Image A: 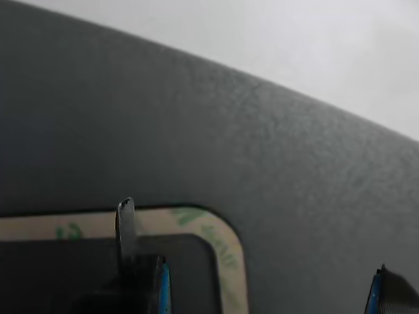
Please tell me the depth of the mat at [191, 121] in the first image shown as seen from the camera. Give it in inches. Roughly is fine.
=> 8 in, roughly.
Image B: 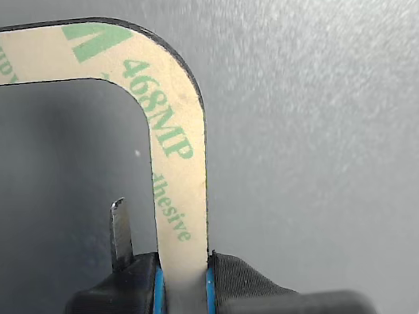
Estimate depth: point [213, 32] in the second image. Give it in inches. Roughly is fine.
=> Looks like 7 in.
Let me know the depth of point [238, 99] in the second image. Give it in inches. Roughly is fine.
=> 7 in or so.
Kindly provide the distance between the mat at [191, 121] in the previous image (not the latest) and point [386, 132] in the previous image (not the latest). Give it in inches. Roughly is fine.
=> Best guess: 3 in.
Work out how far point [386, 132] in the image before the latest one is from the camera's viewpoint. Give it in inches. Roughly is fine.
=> Maybe 8 in.
